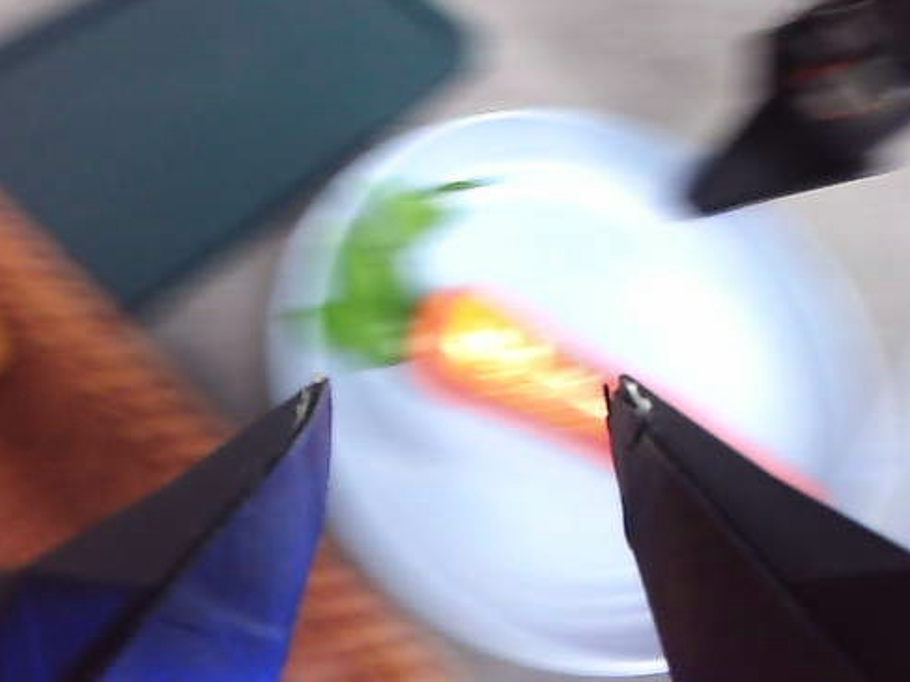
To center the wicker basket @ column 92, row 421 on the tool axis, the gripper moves 131 mm to the left and 91 mm down.
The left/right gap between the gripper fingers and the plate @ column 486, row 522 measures 4 mm to the right.
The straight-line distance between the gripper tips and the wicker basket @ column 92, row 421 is 217 mm.
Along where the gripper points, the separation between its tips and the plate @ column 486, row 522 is 163 mm.
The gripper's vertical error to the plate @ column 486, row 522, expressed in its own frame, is 147 mm down.
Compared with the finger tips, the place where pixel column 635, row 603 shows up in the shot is lower.
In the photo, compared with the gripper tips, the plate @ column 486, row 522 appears lower.
